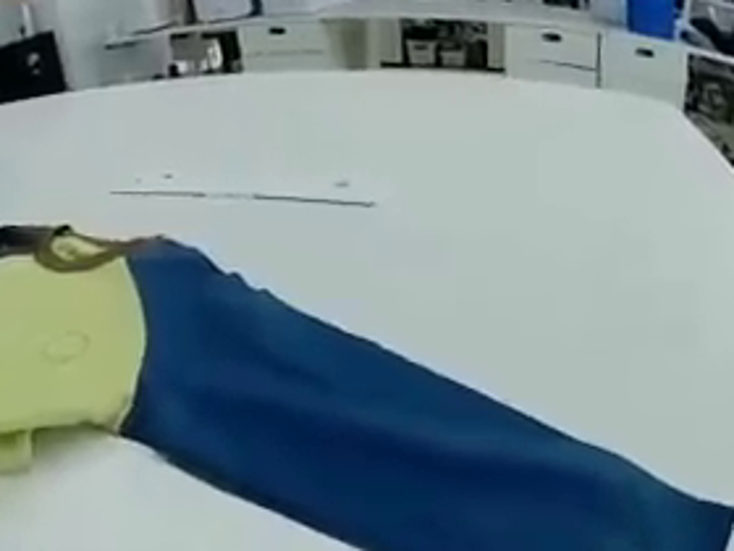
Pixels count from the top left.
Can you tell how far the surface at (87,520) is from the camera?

211 mm.

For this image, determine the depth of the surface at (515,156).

588 mm.

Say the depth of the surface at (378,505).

226 mm.

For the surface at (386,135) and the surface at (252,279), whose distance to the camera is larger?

The surface at (386,135).

